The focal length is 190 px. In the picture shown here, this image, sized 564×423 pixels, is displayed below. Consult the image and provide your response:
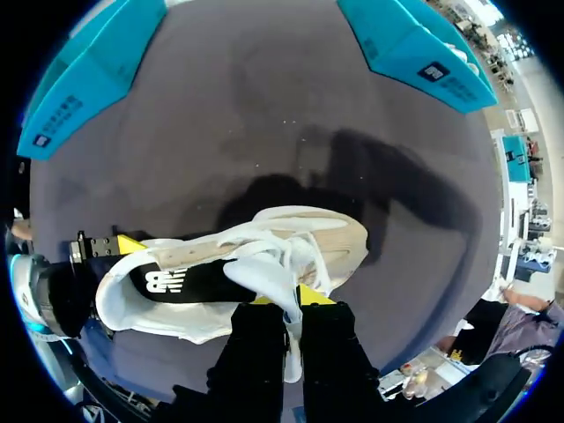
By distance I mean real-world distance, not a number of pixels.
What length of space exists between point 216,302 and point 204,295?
0.016 metres

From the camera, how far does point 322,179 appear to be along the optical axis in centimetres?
22.2

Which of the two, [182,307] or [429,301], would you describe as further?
[429,301]

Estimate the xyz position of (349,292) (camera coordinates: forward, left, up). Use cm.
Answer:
(24.0, -7.8, -10.7)

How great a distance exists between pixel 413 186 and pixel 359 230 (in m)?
0.166

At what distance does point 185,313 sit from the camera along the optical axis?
156mm

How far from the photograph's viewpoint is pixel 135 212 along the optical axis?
0.580 ft

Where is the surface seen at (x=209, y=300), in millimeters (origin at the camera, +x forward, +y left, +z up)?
(171, 92, -90)

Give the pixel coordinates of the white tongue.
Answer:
(260, 273)

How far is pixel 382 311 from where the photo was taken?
0.257 metres

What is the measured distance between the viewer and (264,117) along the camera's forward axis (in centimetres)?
20.3

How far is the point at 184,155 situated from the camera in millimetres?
187

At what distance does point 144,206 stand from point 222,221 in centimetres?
11.2

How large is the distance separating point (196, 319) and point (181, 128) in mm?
223

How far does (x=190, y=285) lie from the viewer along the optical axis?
0.163 m

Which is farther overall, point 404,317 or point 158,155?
point 404,317

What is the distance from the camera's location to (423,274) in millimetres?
273
